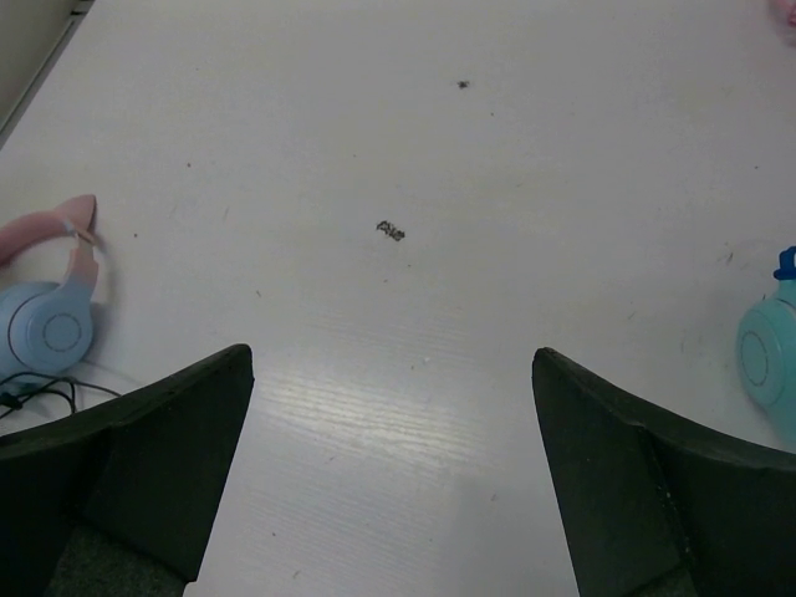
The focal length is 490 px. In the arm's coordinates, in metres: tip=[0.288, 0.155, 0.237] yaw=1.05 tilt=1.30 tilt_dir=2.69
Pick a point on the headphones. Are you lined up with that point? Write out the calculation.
Headphones: pixel (45, 316)
Where the gripper would land, going straight down: (483, 446)
Offset right in the image ≈ -0.356 m
Offset up in the image ≈ 0.108 m
Image right, in the arm's axes = (cos(yaw), sin(yaw)) = (cos(1.05), sin(1.05)) = (0.498, 0.867)
Image up, in the arm's axes = (-sin(yaw), cos(yaw)) = (-0.867, 0.498)
Move = offset right * image right + offset up * image up = -0.356 * (0.498, 0.867) + 0.108 * (-0.867, 0.498) = (-0.271, -0.255) m
Goal = tip + move = (0.288, 0.155) + (-0.271, -0.255) = (0.017, -0.100) m
Distance to move = sqrt((-0.271)^2 + (-0.255)^2) = 0.372 m
Lined up (within 0.02 m)? 0.372 >= 0.02, so no
